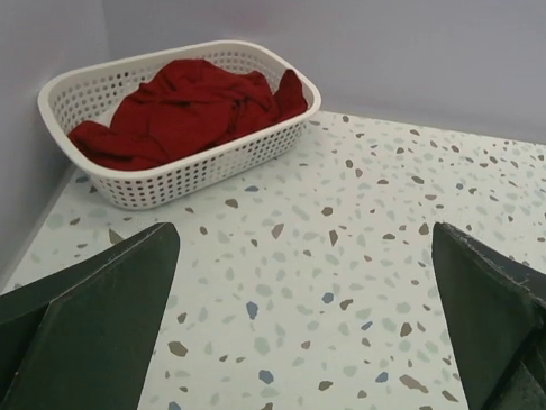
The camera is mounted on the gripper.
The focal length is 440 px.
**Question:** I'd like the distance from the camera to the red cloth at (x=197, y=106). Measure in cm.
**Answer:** Roughly 62.3 centimeters.

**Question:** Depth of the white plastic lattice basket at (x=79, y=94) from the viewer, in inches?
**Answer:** Roughly 23.7 inches.

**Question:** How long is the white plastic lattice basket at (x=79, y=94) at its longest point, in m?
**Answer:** Roughly 0.355 meters.

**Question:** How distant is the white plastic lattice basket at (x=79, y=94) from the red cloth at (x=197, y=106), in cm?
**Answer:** Roughly 16.1 centimeters.

